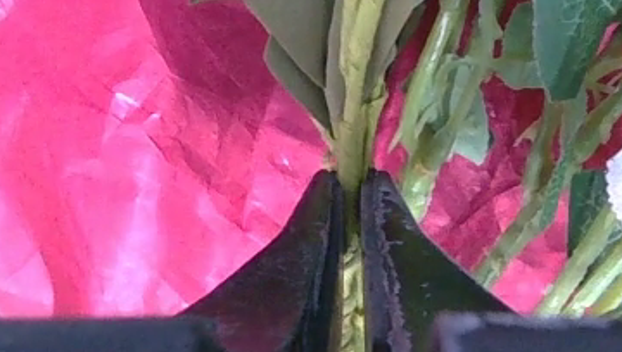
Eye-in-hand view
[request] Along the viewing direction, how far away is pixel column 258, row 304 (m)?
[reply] Looks like 0.084 meters.
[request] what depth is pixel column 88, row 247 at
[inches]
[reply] Roughly 7.4 inches from the viewpoint.
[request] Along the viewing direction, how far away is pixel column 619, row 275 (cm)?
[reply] Close to 13.1 centimeters.
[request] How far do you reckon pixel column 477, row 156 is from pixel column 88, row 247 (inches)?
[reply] Just about 3.8 inches.
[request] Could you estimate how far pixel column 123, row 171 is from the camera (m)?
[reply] It's 0.177 meters away.
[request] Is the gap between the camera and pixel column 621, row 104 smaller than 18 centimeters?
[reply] yes
